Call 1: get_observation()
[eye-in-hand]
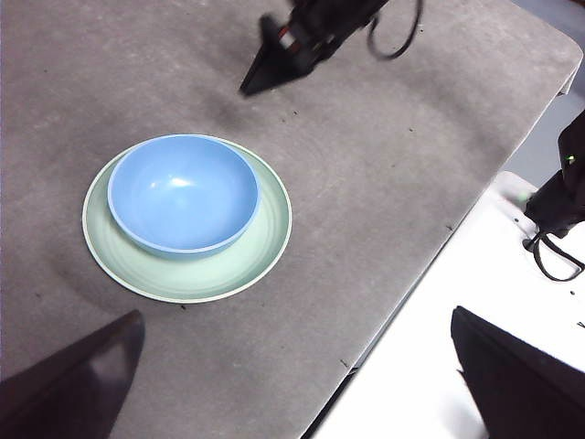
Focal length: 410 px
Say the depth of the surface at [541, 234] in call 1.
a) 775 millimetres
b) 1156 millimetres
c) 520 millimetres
c)
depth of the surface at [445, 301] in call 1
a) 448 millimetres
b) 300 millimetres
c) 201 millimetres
a)
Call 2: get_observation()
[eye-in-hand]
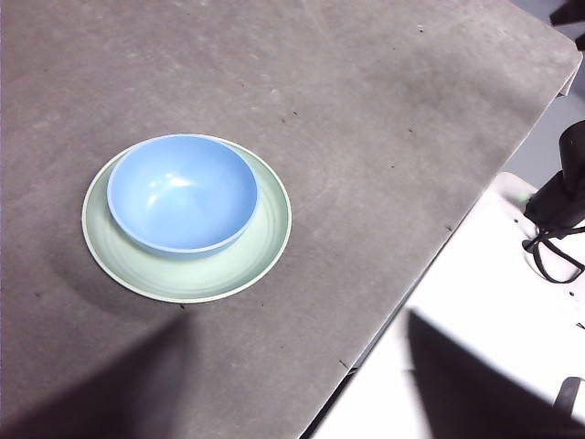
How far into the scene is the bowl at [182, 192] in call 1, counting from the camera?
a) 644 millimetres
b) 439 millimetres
b)
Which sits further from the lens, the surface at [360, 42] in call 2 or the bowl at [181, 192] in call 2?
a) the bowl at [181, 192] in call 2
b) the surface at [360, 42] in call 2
b)
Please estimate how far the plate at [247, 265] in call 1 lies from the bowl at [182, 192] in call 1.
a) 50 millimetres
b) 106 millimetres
b)
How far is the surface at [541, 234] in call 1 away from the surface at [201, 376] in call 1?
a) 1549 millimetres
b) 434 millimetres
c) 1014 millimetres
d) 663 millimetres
b)
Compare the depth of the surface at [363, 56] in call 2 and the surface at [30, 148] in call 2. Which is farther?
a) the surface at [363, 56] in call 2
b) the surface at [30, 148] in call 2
a)
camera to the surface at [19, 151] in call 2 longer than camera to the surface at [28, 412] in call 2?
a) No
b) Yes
b)
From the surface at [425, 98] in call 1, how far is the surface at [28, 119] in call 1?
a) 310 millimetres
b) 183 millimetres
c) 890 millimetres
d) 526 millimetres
d)
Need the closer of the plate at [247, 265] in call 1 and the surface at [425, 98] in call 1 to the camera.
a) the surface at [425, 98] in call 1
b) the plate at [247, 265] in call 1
b)
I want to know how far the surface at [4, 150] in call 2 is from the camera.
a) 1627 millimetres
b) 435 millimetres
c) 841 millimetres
b)
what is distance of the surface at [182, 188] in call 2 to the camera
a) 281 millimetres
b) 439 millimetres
b)
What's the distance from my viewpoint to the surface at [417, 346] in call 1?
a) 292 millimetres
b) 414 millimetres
b)
